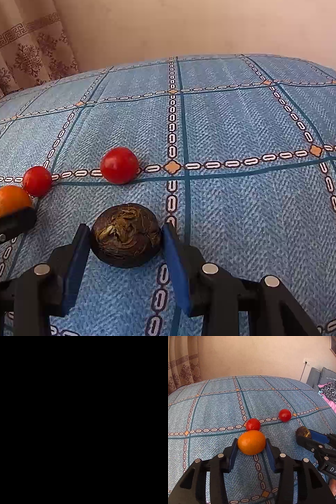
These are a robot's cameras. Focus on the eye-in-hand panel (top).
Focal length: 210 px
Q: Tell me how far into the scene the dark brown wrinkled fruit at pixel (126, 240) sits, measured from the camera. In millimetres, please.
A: ~103 millimetres
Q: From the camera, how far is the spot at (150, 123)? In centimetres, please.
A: ~20.7 centimetres
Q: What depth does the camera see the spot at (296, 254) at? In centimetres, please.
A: ~10.6 centimetres
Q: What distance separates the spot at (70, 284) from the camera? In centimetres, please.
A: ~6.5 centimetres
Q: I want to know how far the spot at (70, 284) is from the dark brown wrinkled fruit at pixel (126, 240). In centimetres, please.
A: ~4.1 centimetres
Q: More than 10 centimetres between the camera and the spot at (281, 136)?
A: yep
